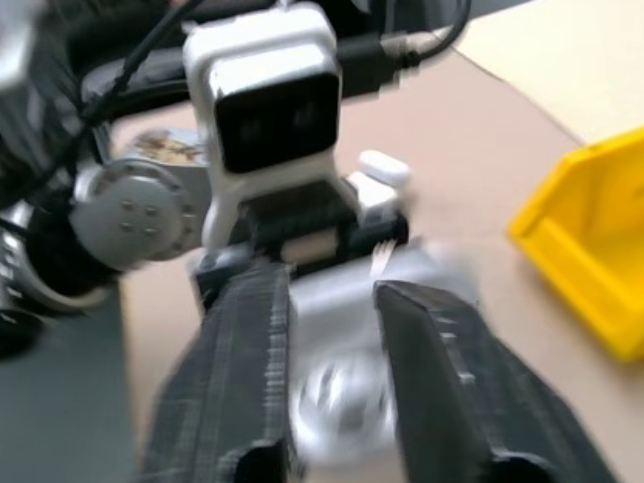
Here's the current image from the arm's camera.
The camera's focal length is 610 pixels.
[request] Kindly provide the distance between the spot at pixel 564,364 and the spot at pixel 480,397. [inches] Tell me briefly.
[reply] Best guess: 12.5 inches.
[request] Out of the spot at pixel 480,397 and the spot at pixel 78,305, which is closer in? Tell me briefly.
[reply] The spot at pixel 480,397, I think.
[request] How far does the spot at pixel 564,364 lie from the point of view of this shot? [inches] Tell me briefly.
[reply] It's about 14.0 inches away.
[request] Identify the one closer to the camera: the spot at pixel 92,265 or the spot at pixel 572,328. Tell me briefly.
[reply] The spot at pixel 92,265 is in front.
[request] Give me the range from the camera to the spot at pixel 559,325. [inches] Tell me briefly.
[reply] I'd say 14.9 inches.
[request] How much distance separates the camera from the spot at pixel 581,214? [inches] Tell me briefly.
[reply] It's about 15.3 inches away.
